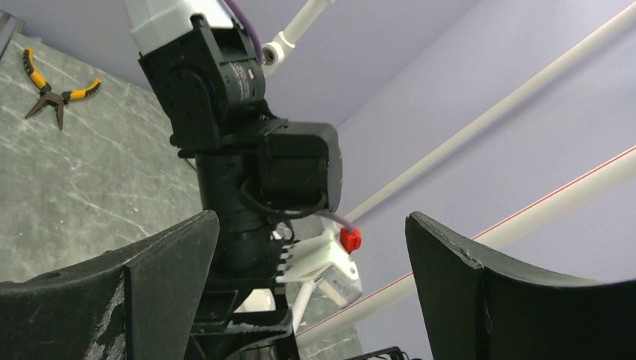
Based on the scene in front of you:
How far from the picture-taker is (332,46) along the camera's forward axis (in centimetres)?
78.0

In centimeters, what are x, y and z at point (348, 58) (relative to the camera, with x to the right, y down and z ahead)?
(6.2, -30.2, 82.1)

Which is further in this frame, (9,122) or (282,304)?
(9,122)

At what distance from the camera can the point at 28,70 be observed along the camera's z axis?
519 millimetres

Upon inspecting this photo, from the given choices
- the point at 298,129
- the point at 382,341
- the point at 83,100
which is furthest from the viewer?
the point at 382,341

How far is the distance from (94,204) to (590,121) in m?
0.855

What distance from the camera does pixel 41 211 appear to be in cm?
42.5

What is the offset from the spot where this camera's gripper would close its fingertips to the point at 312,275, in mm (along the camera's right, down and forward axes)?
(-4, 62, 122)

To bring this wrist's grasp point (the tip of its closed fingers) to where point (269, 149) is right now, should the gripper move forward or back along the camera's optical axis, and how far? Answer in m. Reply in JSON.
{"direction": "forward", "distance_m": 0.092}

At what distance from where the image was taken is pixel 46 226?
0.419 meters

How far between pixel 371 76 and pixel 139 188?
2.070 feet

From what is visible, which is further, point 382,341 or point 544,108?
point 382,341

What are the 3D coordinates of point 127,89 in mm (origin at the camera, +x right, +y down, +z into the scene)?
(-404, -182, 662)

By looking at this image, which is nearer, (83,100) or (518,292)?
(518,292)

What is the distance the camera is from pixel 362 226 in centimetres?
83.8

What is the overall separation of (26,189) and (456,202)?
73.8 centimetres

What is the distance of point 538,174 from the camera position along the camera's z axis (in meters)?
0.622

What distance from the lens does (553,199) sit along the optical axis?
0.335 metres

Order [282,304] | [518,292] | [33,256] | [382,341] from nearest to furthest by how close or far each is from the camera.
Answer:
[518,292], [282,304], [33,256], [382,341]

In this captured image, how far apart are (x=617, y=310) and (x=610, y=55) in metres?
0.793

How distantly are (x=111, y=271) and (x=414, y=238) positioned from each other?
0.345 ft

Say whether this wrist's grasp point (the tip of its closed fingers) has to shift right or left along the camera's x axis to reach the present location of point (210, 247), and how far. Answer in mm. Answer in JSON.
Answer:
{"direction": "left", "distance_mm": 43}

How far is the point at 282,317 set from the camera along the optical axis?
254mm

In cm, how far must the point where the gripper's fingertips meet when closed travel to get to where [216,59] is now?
13.5

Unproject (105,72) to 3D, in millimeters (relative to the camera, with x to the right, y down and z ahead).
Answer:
(-439, -213, 647)

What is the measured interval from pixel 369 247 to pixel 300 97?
0.432 m

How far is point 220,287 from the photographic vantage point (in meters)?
0.271
